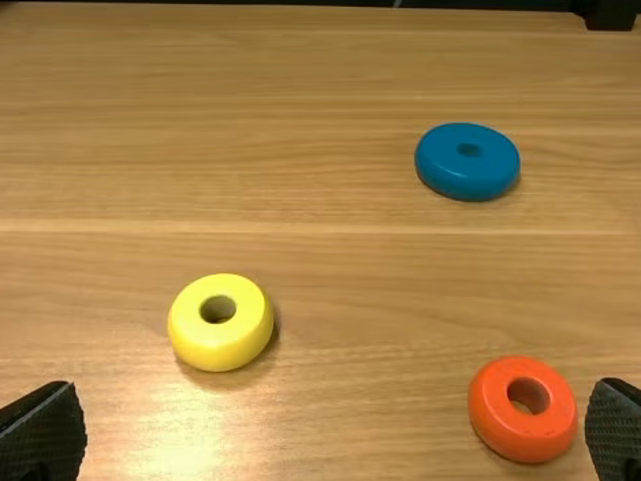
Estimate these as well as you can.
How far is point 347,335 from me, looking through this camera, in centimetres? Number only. 25.8
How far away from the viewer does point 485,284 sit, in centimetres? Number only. 28.2
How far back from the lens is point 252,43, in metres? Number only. 0.496
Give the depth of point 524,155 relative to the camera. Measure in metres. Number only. 0.369
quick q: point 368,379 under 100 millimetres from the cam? no
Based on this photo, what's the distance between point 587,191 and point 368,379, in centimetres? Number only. 20.3
